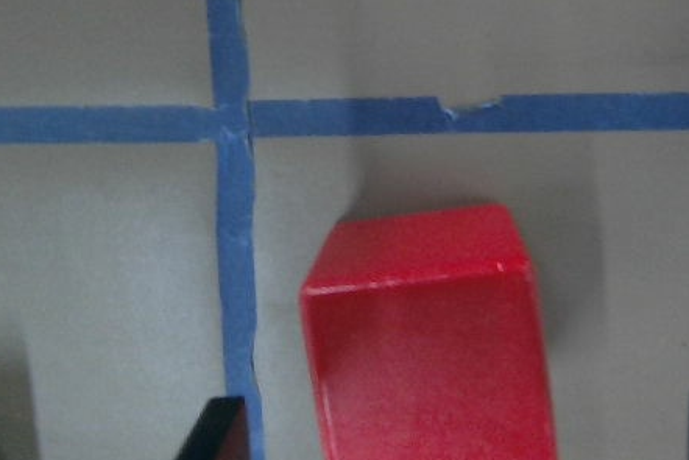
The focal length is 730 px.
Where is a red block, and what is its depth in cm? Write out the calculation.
Position in the image: (423, 326)
Edges: (311, 366), (542, 339)
Size in the image = sqrt((542 - 311)**2 + (366 - 339)**2) = 233 px
Real size ~ 4.8 cm
Depth = focal length * real size / size in the image = 730 * 4.8 / 233 = 15.0 cm
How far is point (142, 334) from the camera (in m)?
0.202
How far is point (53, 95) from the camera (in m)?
0.192
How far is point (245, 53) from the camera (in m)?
0.189
